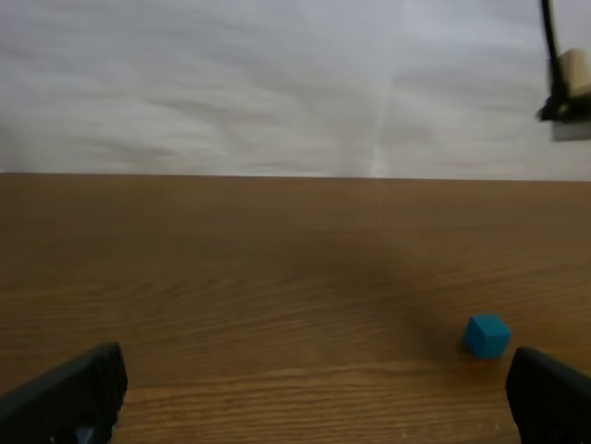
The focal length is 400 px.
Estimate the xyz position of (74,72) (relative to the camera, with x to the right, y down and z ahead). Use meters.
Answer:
(-0.291, -0.198, 0.536)

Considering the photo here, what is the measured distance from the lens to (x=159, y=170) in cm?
62.3

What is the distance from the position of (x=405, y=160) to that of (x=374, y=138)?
74 millimetres

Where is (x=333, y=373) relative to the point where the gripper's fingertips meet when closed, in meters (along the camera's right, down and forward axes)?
(0.026, 0.085, 0.223)

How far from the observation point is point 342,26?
556 millimetres

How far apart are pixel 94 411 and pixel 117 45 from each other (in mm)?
550

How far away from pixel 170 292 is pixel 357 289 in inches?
7.37

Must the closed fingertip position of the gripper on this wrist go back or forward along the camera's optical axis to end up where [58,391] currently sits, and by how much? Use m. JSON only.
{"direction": "back", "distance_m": 0.019}

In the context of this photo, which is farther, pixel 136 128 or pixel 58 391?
pixel 136 128

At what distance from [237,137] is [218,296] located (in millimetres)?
303

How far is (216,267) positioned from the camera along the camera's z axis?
1.409 feet

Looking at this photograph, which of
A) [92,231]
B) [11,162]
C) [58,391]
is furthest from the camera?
[11,162]

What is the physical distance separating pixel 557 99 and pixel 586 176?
67.1 centimetres

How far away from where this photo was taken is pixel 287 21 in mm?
543

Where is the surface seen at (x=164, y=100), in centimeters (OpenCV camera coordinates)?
(-18.5, -17.2, 57.2)

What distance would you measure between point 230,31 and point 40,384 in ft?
1.79

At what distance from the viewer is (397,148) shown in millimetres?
664

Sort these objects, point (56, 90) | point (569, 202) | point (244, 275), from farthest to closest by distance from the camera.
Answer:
point (569, 202), point (56, 90), point (244, 275)

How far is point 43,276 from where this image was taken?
1.295 feet

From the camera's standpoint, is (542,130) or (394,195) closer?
(394,195)

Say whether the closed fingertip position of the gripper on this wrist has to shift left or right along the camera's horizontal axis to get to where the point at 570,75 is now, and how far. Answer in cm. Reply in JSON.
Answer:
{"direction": "right", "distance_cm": 16.0}

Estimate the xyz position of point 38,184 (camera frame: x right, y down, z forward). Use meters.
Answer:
(-0.354, -0.052, 0.562)

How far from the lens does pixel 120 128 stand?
58.2 centimetres

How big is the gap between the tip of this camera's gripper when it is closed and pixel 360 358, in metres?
0.26

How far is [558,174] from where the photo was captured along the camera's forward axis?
29.29 inches

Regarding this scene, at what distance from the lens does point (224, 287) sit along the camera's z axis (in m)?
0.40

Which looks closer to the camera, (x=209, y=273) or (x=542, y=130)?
(x=209, y=273)
